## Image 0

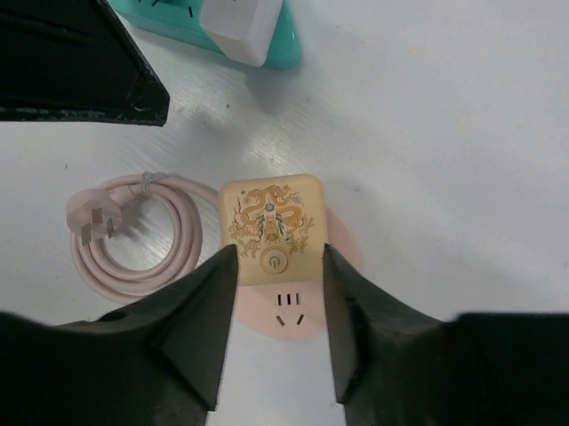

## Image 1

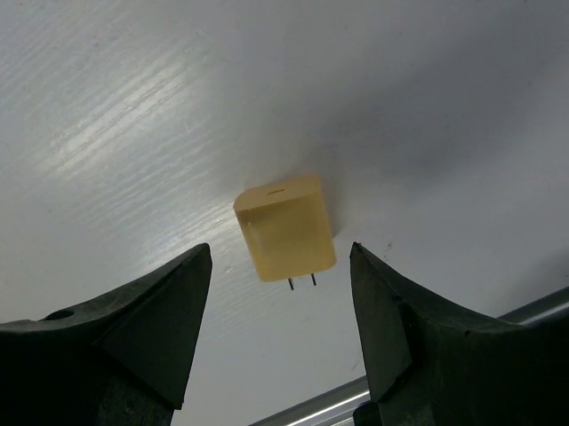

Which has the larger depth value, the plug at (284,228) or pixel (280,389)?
pixel (280,389)
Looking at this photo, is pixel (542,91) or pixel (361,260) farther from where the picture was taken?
pixel (542,91)
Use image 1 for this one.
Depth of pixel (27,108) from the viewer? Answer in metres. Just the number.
0.169
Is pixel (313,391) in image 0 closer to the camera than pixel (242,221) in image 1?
No.
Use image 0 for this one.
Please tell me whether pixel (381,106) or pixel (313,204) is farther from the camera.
pixel (381,106)
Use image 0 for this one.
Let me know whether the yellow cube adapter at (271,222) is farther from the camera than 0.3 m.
No.
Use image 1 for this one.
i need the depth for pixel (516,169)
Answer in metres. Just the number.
0.179
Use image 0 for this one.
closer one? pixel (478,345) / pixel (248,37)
pixel (478,345)
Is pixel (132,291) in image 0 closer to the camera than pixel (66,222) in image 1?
No.
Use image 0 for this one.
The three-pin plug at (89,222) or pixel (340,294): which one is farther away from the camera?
three-pin plug at (89,222)
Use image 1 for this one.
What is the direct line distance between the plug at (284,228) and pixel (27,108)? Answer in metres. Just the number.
0.139
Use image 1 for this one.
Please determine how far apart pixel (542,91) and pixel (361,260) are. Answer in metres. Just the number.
0.125
